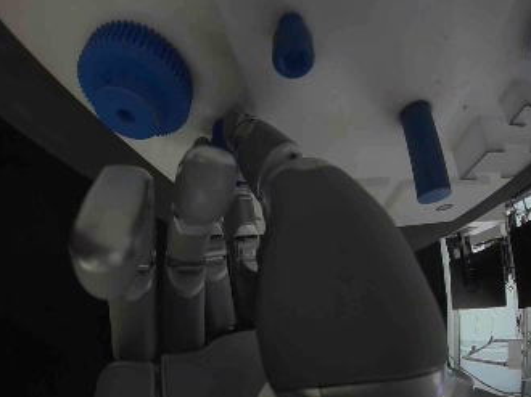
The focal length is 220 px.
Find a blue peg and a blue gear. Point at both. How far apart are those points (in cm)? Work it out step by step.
Blue peg: pixel (290, 42), depth ≈ 5.7 cm
Blue gear: pixel (135, 79), depth ≈ 7.8 cm
Offset in the image plane ≈ 6.5 cm
Depth offset = 7.8 - 5.7 = 2.1 cm
Total distance = √(offset in the image plane² + depth offset²) = √(6.5² + 2.1²) = 6.8 cm
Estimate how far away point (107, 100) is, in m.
0.079
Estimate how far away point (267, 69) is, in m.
0.081
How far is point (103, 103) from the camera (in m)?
0.081
